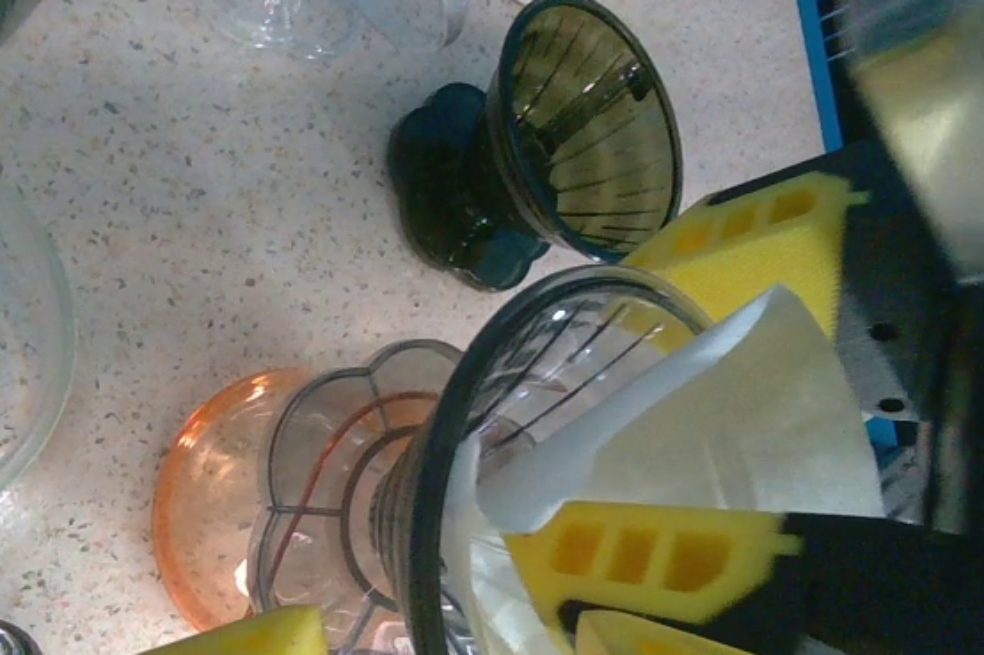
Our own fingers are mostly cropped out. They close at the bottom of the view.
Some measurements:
The gripper is lined up with the filter at (741,432) once it moves 2.1 inches right and 0.3 inches up.
The remaining forward travel before the fingers are even with the filter at (741,432) is 1.8 inches.
Measured against the claw, the dripper at (341,501) lies left.
The approach-axis offset between the TCP and the dripper at (341,501) is 2.9 inches.
